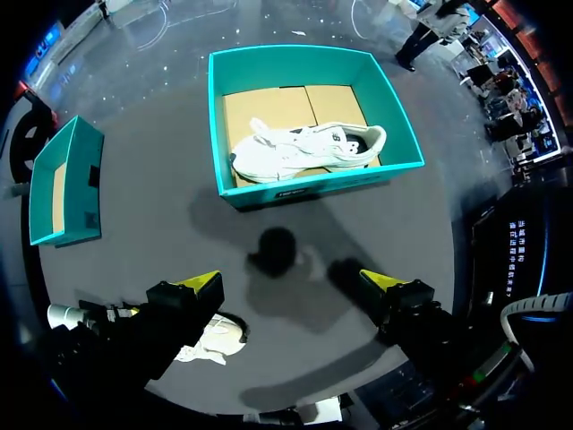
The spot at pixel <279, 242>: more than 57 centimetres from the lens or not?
no
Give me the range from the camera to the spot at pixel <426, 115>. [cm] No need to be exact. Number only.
50
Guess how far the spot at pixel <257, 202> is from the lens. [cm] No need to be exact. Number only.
35
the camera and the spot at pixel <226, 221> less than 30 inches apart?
yes
